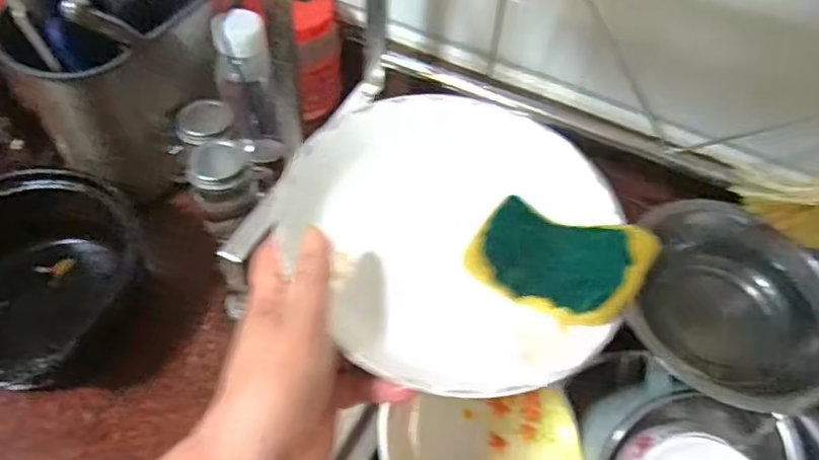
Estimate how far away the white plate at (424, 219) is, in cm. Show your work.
Endpoints: (276, 223), (622, 223)
Physical size: about 20.3 cm
Size in pixels = 622 - 276 = 346 px
Focal length: about 600 px
Distance from the camera = focal length * physical size / size in pixels = 600 * 20.3 / 346 = 35.2 cm
